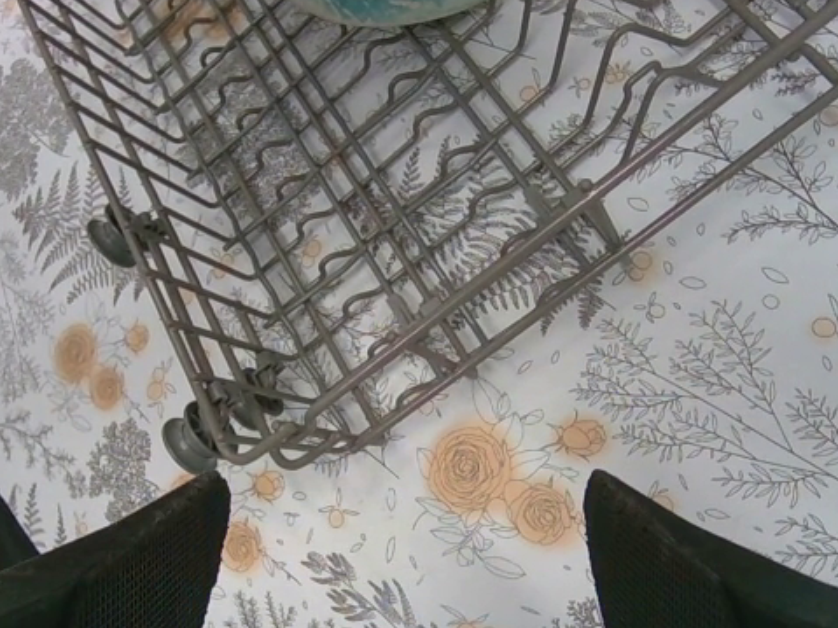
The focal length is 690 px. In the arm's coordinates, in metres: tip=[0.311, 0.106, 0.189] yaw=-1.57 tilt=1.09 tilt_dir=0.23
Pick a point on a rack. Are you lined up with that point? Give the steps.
Rack: at (357, 207)
Where the gripper would land if lowered straight down: (572, 502)
Error right in the picture ≈ -0.108 m
Error up in the picture ≈ 0.160 m
Picture right, in the arm's axes = (cos(yaw), sin(yaw)) = (cos(-1.57), sin(-1.57)) = (0.001, -1.000)
Picture up, in the arm's axes = (-sin(yaw), cos(yaw)) = (1.000, 0.001)
Move = error right * picture right + error up * picture up = -0.108 * (0.001, -1.000) + 0.160 * (1.000, 0.001) = (0.160, 0.108) m
Target = tip + move = (0.311, 0.106) + (0.160, 0.108) = (0.471, 0.214) m
Length of the move = sqrt(0.160^2 + 0.108^2) = 0.193 m
Lined up (within 0.02 m)? 0.193 >= 0.02, so no
